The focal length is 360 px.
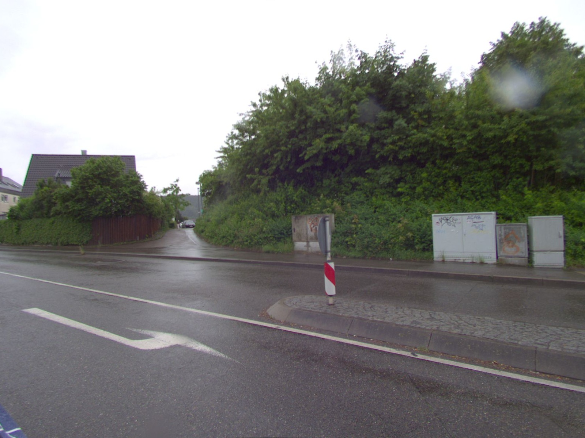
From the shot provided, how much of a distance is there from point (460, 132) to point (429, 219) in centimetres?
357

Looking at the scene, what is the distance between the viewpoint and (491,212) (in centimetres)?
1155

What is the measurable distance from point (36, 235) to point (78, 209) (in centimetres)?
600

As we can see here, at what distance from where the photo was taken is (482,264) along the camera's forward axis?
11.6m

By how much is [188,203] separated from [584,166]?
4193cm

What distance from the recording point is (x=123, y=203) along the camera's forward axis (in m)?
21.6

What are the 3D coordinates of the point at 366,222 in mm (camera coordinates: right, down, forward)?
(2885, 132, 14409)

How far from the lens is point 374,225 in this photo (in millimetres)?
14406

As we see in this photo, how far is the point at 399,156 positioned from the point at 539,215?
5.33 m

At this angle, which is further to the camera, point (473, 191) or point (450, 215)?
point (473, 191)

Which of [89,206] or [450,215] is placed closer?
[450,215]

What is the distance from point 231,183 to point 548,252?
20.0 m

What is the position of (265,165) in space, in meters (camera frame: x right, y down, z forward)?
(-1.53, -2.92, 20.24)

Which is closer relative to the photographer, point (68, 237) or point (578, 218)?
point (578, 218)

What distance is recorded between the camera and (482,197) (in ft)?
48.3

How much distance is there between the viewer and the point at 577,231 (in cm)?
1184

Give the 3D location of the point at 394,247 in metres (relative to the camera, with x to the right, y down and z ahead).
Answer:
(3.64, 0.98, 13.27)

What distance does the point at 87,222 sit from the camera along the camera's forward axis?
22.1 metres

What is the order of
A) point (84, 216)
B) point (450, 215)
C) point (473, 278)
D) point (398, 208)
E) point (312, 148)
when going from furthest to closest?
1. point (84, 216)
2. point (312, 148)
3. point (398, 208)
4. point (450, 215)
5. point (473, 278)

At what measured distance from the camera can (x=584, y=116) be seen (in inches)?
525

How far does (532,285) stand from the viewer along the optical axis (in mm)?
8702

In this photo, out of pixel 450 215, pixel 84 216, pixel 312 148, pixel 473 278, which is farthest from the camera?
pixel 84 216

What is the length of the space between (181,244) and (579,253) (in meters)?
18.7
